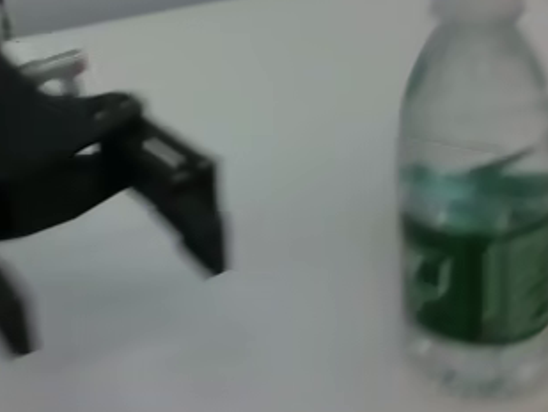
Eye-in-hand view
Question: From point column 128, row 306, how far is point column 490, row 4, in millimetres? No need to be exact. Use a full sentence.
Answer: Taking depth into account, point column 128, row 306 and point column 490, row 4 are 236 mm apart.

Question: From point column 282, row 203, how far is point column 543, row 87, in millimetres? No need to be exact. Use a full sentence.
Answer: Taking depth into account, point column 282, row 203 and point column 543, row 87 are 219 mm apart.

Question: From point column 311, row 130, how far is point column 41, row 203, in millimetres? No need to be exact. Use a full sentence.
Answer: Taking depth into account, point column 311, row 130 and point column 41, row 203 are 309 mm apart.

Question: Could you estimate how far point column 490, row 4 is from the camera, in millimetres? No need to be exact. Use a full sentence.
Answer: The depth of point column 490, row 4 is 370 mm.

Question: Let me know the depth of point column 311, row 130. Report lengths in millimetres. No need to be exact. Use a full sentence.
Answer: The camera depth at point column 311, row 130 is 664 mm.

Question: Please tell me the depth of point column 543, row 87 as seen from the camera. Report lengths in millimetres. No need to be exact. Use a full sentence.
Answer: Seen from the camera, point column 543, row 87 lies at a depth of 395 mm.

